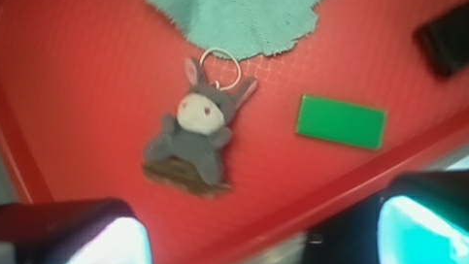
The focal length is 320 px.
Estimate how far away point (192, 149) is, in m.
0.217
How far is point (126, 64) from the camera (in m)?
0.250
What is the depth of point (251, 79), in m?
0.237
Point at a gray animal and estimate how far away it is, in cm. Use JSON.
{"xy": [192, 137], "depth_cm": 21.4}
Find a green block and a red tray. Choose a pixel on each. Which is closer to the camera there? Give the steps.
Green block: pixel (328, 119), depth ≈ 22.7 cm
Red tray: pixel (79, 63), depth ≈ 25.3 cm
Comparison: 22.7 < 25.3
Closer to the camera: green block
